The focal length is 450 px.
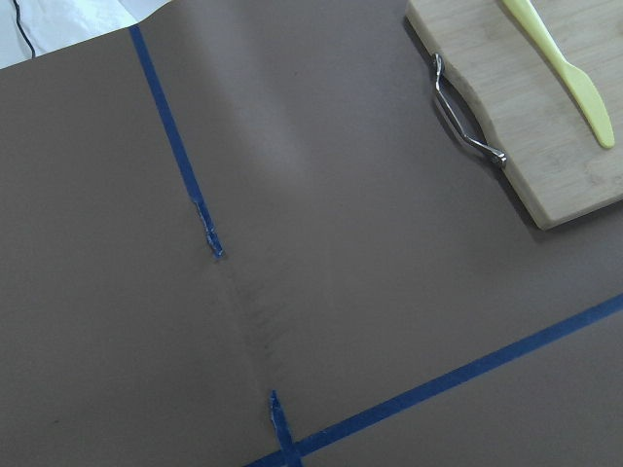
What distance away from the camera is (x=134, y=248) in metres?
0.355

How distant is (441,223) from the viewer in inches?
14.03

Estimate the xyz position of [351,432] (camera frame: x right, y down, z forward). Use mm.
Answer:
(27, 133, 307)

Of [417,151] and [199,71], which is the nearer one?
[417,151]

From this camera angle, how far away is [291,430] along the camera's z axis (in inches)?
12.13

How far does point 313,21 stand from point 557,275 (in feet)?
1.014

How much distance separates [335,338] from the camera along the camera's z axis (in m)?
0.328

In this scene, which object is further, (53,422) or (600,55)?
(600,55)

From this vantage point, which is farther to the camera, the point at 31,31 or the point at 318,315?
the point at 31,31

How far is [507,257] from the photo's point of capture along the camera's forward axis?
34.6 centimetres

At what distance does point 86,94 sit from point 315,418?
339 mm

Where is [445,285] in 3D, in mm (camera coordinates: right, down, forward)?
(100, 37, 339)

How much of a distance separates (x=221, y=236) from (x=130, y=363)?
11.3 cm

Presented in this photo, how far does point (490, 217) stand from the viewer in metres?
0.357

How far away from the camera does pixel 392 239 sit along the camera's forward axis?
35.3cm

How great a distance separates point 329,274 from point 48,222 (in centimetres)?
23.1

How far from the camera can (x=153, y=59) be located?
1.372 ft

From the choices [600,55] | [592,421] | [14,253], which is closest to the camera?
[592,421]

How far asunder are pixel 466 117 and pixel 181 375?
12.17 inches

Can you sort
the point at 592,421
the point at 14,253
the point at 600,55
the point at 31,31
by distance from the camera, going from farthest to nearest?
the point at 31,31 → the point at 600,55 → the point at 14,253 → the point at 592,421

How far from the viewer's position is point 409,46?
416mm

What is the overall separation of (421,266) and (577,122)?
177mm

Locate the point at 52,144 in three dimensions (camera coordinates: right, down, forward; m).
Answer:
(-0.224, -0.079, 0.390)
